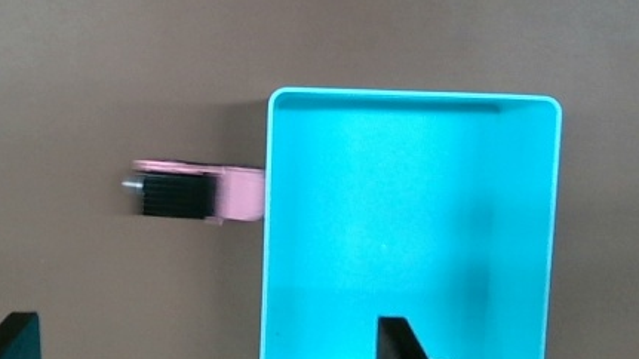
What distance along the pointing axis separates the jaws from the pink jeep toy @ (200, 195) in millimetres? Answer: 370
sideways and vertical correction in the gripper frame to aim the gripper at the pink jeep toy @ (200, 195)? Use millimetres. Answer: 33 to the left / 56 down
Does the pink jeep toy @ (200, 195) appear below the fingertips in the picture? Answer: no
